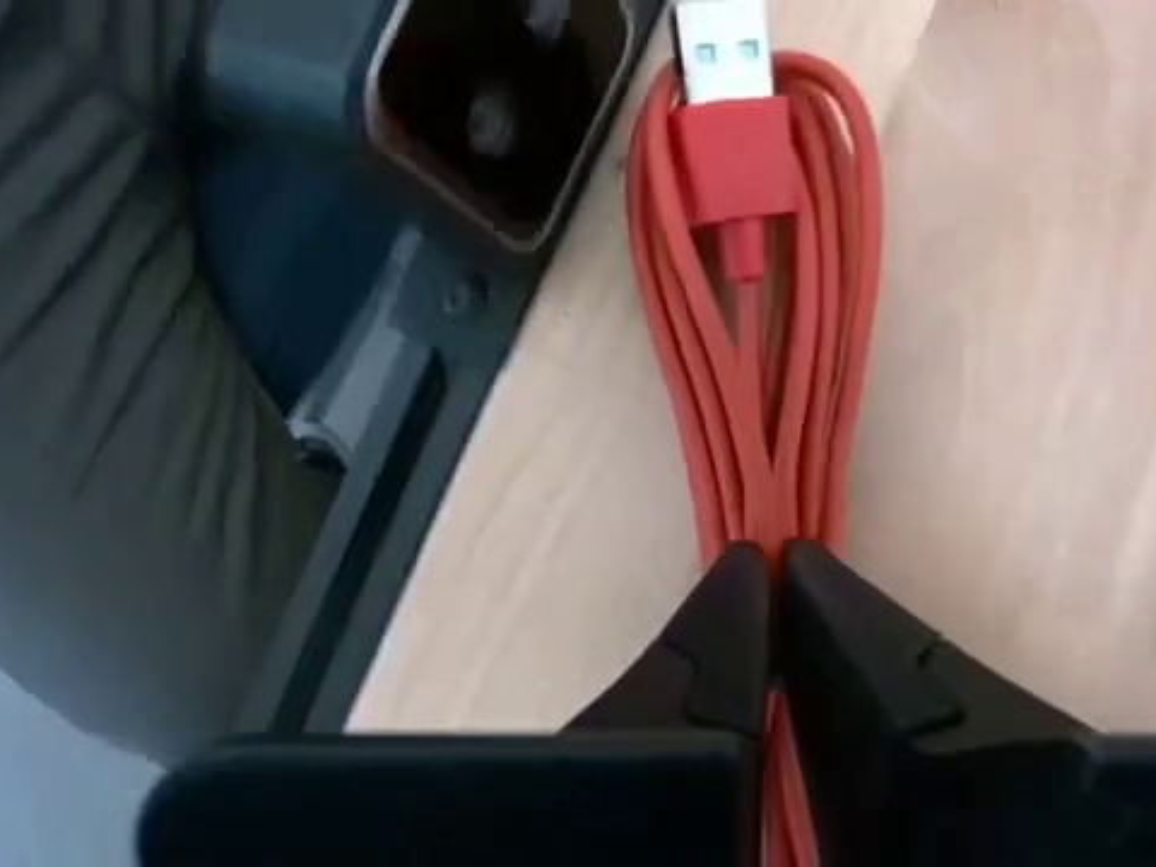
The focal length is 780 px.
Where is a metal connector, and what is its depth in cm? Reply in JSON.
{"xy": [711, 51], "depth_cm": 10.6}
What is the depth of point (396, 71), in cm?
9.6
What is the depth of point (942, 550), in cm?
10.8
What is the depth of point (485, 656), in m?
0.121
